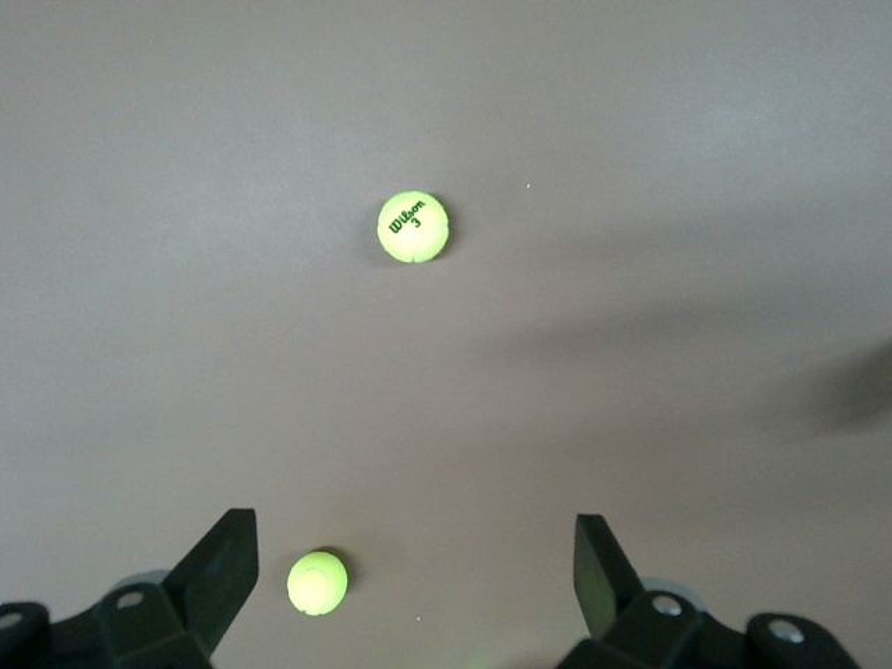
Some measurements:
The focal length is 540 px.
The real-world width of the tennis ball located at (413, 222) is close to 2.6 inches.
